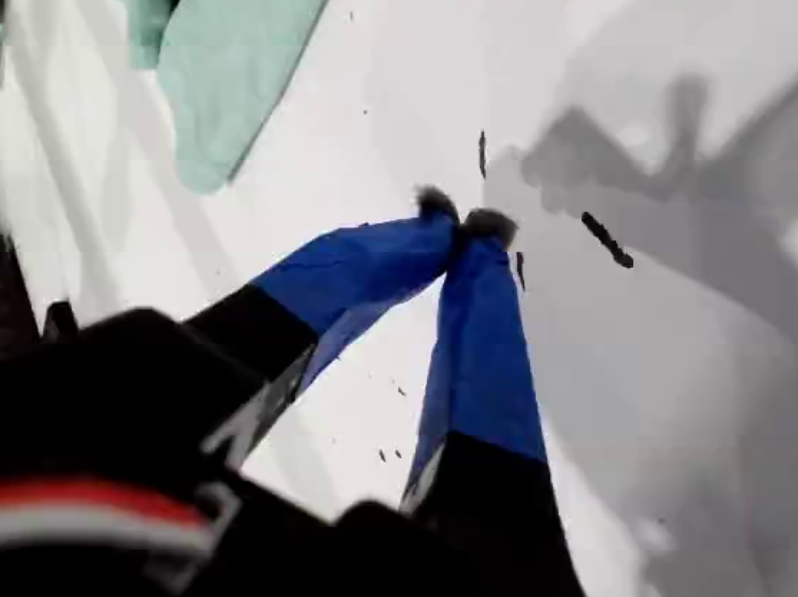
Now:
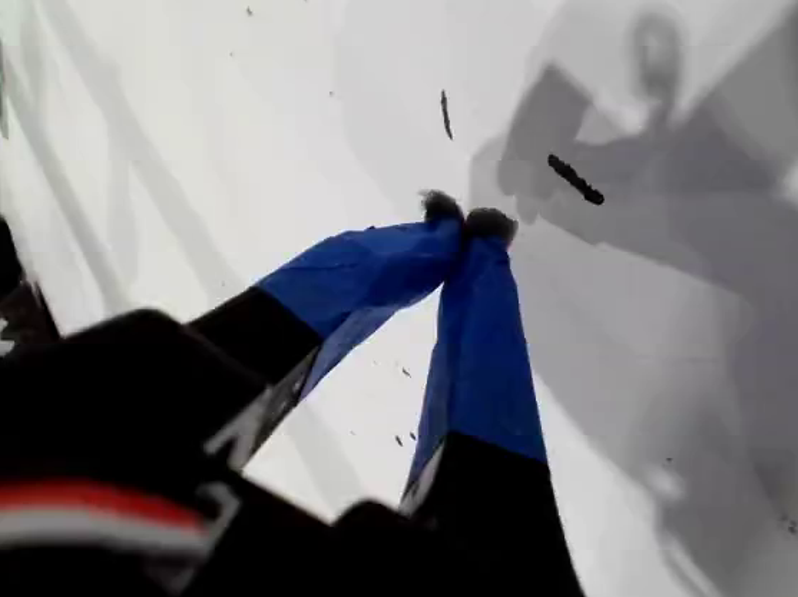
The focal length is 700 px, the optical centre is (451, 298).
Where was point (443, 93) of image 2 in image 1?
[482, 133]
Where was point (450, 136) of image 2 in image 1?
[483, 174]
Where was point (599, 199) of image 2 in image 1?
[628, 263]
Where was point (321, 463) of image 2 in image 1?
[298, 466]
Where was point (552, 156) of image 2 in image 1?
[586, 214]
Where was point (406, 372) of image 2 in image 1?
[401, 392]
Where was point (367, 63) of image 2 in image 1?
[407, 89]
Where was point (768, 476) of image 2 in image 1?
[759, 551]
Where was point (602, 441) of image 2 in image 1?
[596, 492]
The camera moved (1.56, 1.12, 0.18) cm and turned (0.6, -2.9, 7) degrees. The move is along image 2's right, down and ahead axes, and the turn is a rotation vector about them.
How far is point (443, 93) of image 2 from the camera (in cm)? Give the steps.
Match in image 1: (482, 133)
Lens distortion: small
Without the rotation = (482, 133) rotated by (-0.6, 2.9, -7) degrees = (497, 136)
Parallax in x = 497 − 443 = 54 px
Pixels from centre = 497 − 451 = 46 px
Depth = (focal length × move right − pixels from centre × move ahead) ÷ parallax = (700 × 1.56 − 46 × 0.18) ÷ 54 = (1092 − 8.28) ÷ 54 = 1083.72 ÷ 54 = 20.1 cm
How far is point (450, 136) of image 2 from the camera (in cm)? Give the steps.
Match in image 1: (483, 174)
Lens distortion: small
Without the rotation = (483, 174) rotated by (-0.6, 2.9, -7) degrees = (503, 176)
Parallax in x = 503 − 450 = 53 px
Pixels from centre = 503 − 451 = 52 px
Depth = (focal length × move right − pixels from centre × move ahead) ÷ parallax = (700 × 1.56 − 52 × 0.18) ÷ 53 = (1092 − 9.36) ÷ 53 = 1082.64 ÷ 53 = 20.4 cm
